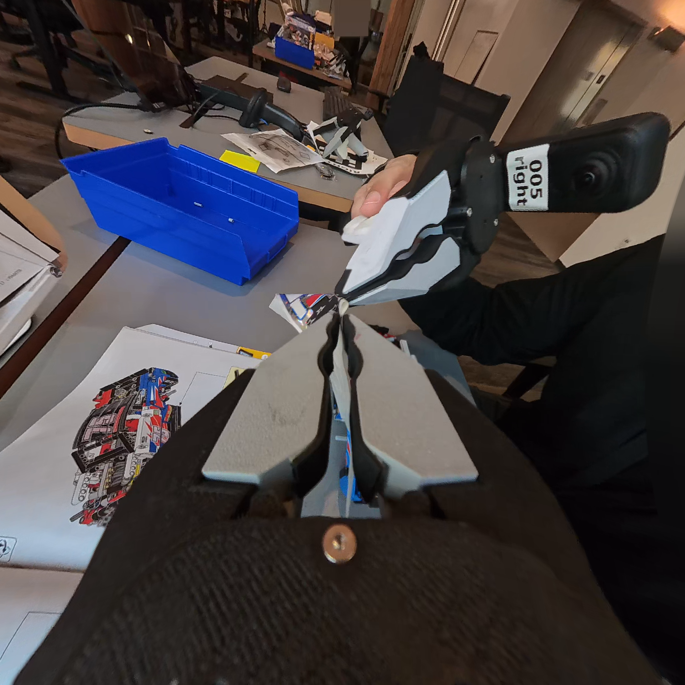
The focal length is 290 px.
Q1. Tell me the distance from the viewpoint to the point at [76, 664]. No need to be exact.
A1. Approximately 4 cm.

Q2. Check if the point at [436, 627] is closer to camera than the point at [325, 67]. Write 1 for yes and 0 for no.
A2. 1

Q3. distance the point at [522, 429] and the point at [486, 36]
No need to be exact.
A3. Approximately 683 cm.

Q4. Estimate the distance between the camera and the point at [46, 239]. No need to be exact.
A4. Approximately 33 cm.

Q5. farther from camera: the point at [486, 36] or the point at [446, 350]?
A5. The point at [486, 36].

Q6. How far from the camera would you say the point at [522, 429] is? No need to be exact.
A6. Approximately 43 cm.

